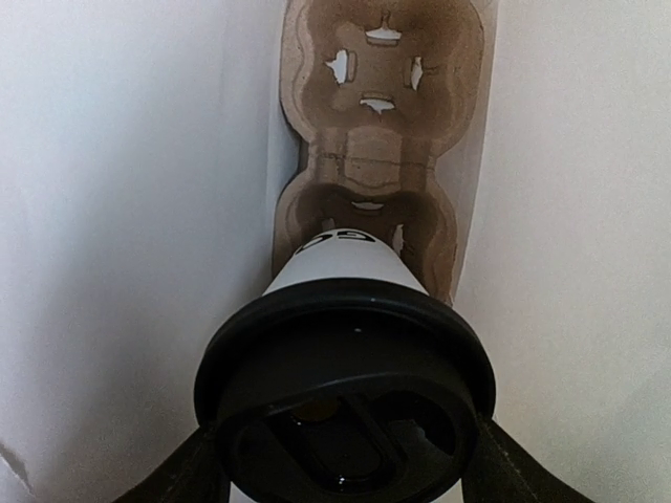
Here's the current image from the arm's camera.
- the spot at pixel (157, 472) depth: 6 cm
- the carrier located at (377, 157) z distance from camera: 22 cm
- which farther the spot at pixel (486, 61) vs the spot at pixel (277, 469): the spot at pixel (486, 61)
